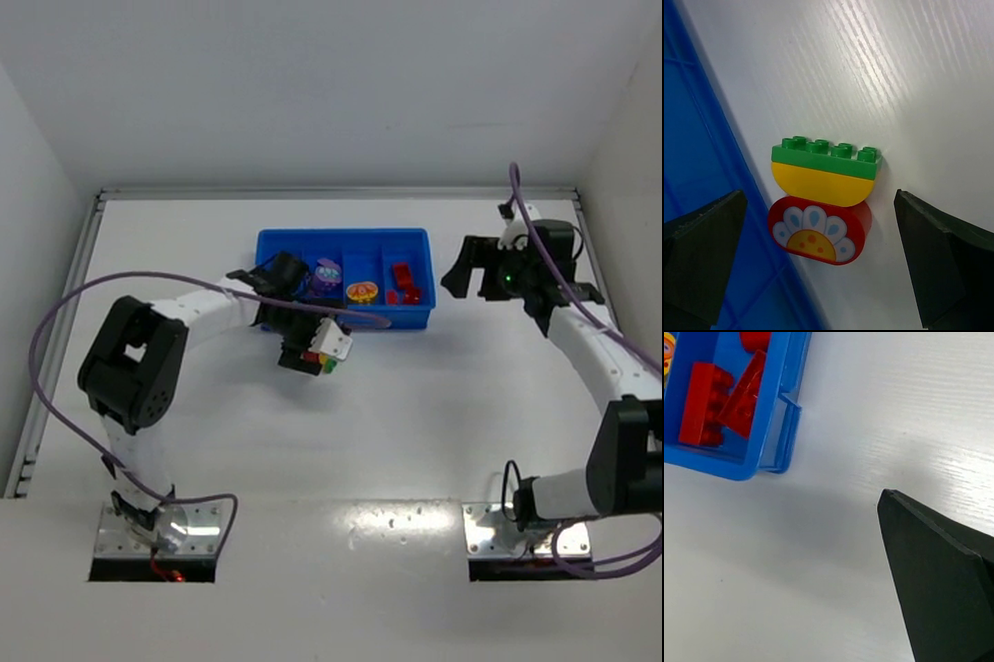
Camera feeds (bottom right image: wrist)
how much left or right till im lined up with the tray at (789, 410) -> 0.018 metres to the right
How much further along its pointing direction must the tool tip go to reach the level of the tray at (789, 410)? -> About 0.130 metres
